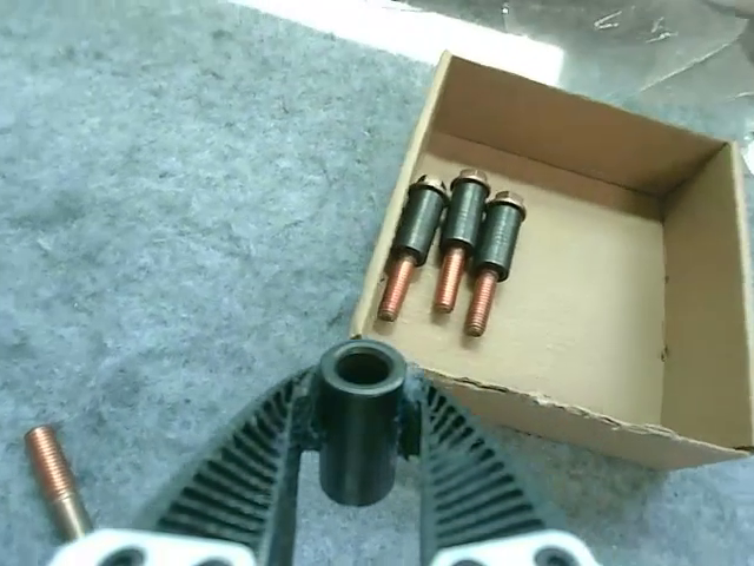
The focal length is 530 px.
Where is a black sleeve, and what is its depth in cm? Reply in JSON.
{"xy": [358, 442], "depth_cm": 11.4}
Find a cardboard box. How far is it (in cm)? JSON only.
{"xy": [696, 295], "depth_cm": 24.3}
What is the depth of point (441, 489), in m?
0.089
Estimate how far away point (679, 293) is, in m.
0.258
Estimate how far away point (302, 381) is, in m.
0.118
